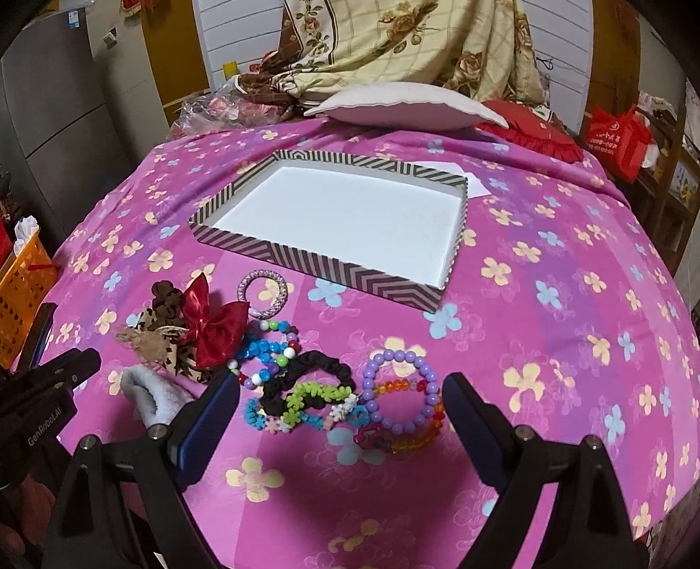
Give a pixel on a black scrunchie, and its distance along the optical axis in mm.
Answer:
(306,373), 220 mm

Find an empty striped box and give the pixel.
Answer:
(351, 274)

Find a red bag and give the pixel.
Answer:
(617, 139)

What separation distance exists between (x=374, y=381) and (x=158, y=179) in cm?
69.6

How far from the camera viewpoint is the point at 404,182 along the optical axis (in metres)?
0.404

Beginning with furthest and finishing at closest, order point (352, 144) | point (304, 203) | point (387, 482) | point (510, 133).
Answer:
point (510, 133)
point (352, 144)
point (304, 203)
point (387, 482)

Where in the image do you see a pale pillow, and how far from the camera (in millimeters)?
(410, 107), 474 millimeters

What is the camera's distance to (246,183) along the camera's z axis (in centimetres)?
40.6

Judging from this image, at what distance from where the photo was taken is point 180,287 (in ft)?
0.969

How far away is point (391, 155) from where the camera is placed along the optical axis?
489mm

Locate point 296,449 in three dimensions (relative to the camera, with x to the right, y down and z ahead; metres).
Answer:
(-0.039, 0.124, 0.179)

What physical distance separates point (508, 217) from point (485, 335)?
8.70 inches

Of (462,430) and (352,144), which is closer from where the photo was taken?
(462,430)

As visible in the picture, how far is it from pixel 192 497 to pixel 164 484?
178 millimetres

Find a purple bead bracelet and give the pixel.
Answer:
(401, 391)

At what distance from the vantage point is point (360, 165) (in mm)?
414

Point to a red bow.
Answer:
(216, 324)

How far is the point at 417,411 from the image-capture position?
0.195 metres

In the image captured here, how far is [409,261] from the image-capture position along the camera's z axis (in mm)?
299

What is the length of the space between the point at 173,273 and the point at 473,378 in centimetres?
36.7

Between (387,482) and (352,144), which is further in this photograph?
(352,144)

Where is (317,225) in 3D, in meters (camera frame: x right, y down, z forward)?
(-0.042, -0.076, 0.348)

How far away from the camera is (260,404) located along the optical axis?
0.199m
